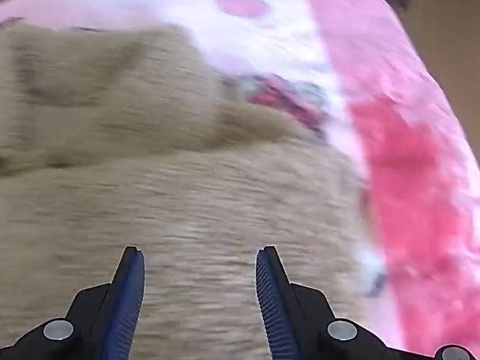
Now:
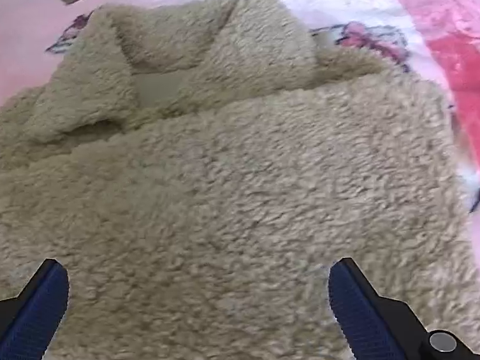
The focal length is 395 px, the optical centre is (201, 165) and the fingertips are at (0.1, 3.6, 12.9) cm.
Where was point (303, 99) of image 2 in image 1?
[193, 161]
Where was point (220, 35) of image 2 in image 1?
[123, 75]
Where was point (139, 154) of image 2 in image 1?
[12, 208]
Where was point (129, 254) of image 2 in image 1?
out of view
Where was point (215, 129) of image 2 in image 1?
[93, 187]
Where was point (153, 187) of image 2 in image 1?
[21, 248]
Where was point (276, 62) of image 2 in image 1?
[173, 115]
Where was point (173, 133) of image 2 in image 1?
[50, 187]
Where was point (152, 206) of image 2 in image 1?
[18, 270]
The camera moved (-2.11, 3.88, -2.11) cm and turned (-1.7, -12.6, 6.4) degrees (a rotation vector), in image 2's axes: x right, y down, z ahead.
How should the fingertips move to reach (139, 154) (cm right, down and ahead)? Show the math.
Same point in image 1: (12, 208)
Lens distortion: too large to triangulate
Depth by eye ≈ 28.0 cm
Right of the camera = (x − centre x) × depth ÷ focal length = (139 − 201) × 28.0 ÷ 395 = -4.4 cm
Down from the camera = (y − centre y) × depth ÷ focal length = (154 − 165) × 28.0 ÷ 395 = -0.8 cm
Offset = (right, down, depth) − fingertips = (-4.4, -0.8, 28.0) − (0.1, 3.6, 12.9) = (-4.5, -4.4, 15.1) cm
Between the fingers? no
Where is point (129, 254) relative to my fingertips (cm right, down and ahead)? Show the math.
Same point in image 1: out of view, so can't triangulate
Depth by eye ≈ 24.1 cm
Right of the camera ≈ -4.6 cm
Down from the camera ≈ 5.6 cm
Offset = (right, down, depth) − fingertips = (-4.6, 5.6, 24.1) − (0.1, 3.6, 12.9) = (-4.7, 2.0, 11.2) cm
Between the fingers? no
